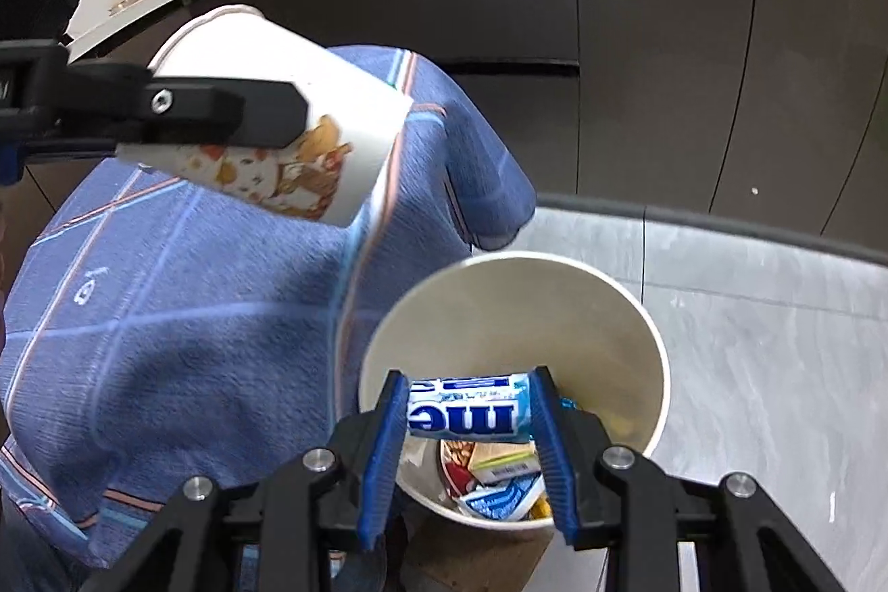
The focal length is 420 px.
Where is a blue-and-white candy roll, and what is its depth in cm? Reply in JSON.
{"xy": [465, 412], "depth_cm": 11.7}
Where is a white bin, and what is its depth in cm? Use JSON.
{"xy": [631, 338], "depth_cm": 27.7}
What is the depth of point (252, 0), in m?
0.771
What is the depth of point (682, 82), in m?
0.677
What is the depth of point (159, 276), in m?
0.211
